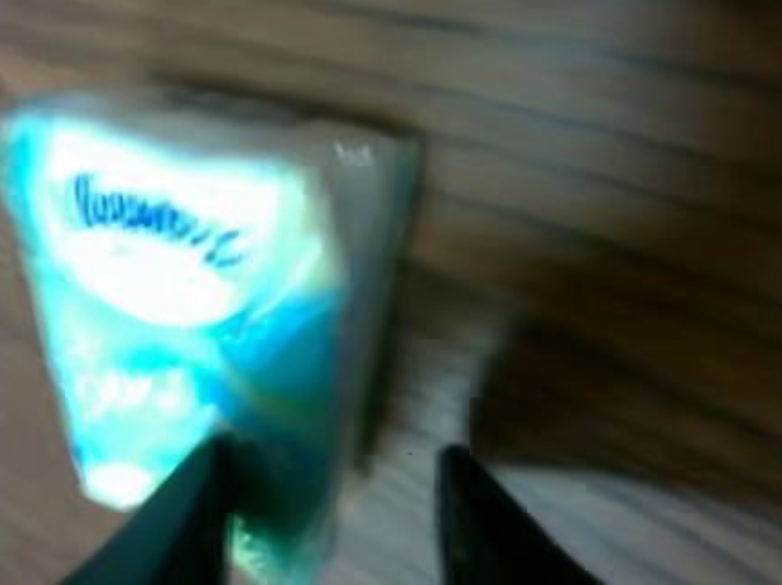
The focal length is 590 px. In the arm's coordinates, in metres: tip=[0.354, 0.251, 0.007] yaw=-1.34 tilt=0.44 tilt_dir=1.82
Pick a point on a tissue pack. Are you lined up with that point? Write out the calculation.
Tissue pack: pixel (206, 204)
Going straight down, the gripper lands at: (347, 472)
Error right in the picture ≈ -0.014 m
Error up in the picture ≈ 0.047 m
Picture right, in the arm's axes = (cos(yaw), sin(yaw)) = (cos(-1.34), sin(-1.34)) = (0.229, -0.973)
Picture up, in the arm's axes = (-sin(yaw), cos(yaw)) = (0.973, 0.229)
Move = error right · picture right + error up · picture up = -0.014 · (0.229, -0.973) + 0.047 · (0.973, 0.229) = (0.043, 0.024) m
Target = tip + move = (0.354, 0.251) + (0.043, 0.024) = (0.397, 0.275) m
Length of the move = √(0.043² + 0.024²) = 0.049 m
Lined up (within 0.02 m)? 0.049 ≥ 0.02, so no
